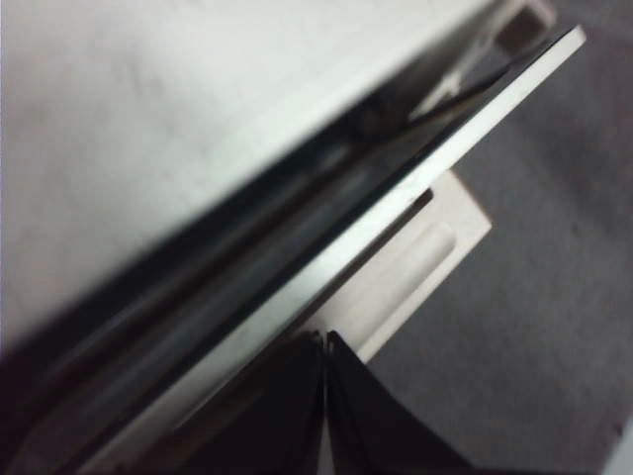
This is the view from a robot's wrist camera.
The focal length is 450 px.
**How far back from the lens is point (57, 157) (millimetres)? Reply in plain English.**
100 millimeters.

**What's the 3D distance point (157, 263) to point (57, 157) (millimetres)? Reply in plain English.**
approx 32 millimeters

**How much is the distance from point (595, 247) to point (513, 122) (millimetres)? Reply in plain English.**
About 128 millimeters.

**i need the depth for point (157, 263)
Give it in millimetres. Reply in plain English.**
That's 112 millimeters.

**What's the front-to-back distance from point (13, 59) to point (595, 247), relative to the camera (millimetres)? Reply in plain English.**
By about 277 millimeters.

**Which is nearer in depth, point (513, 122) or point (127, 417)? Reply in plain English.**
Point (127, 417) is nearer the lens.

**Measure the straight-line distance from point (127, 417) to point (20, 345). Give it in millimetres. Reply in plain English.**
Around 30 millimeters, point to point.

